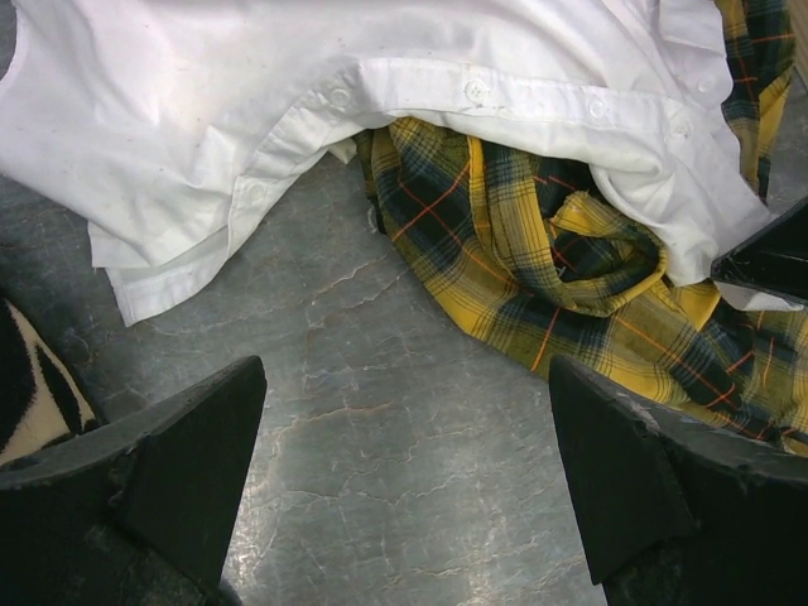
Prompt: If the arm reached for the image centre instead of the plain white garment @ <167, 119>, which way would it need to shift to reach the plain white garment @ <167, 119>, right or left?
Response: left

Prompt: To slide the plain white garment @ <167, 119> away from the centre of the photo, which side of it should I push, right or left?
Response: right

